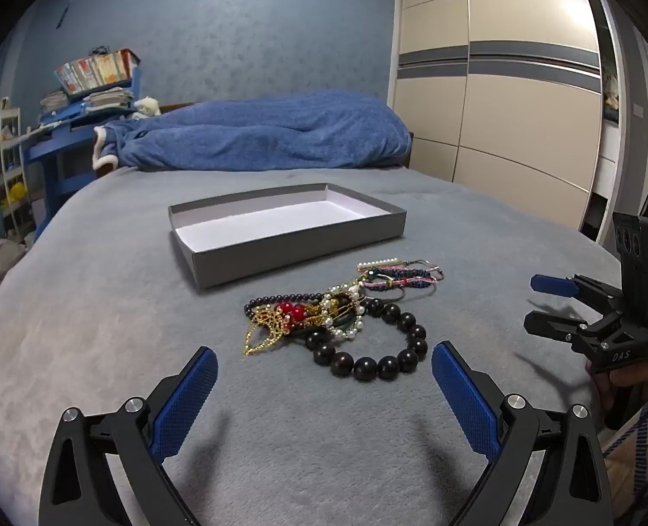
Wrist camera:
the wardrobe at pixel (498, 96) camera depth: 1.047 m
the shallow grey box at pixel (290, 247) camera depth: 0.262 m
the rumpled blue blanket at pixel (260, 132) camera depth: 0.975 m
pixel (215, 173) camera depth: 0.819 m
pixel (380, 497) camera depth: 0.083 m
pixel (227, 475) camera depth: 0.088 m
